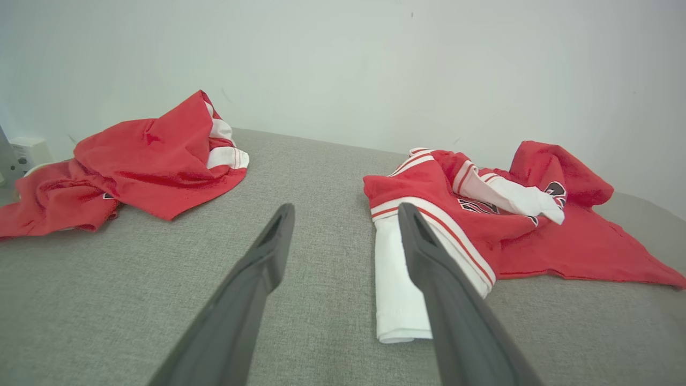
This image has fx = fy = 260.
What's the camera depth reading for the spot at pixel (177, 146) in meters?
0.292m
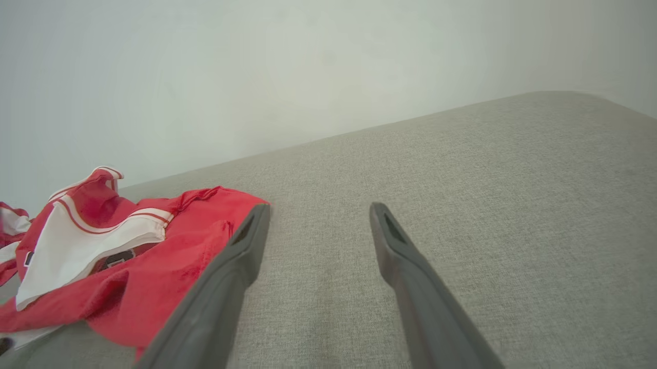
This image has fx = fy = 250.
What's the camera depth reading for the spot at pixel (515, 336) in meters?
0.134m
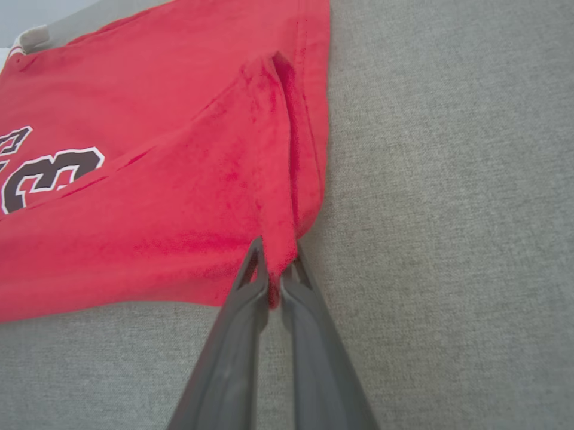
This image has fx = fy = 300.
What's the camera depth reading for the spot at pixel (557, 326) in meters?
0.093m
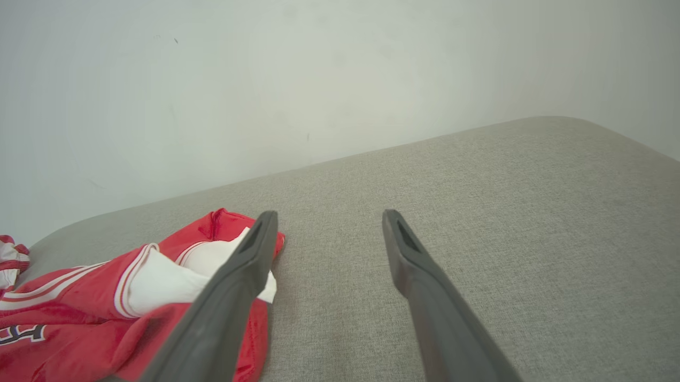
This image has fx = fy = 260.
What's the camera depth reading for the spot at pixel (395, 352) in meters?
0.166m
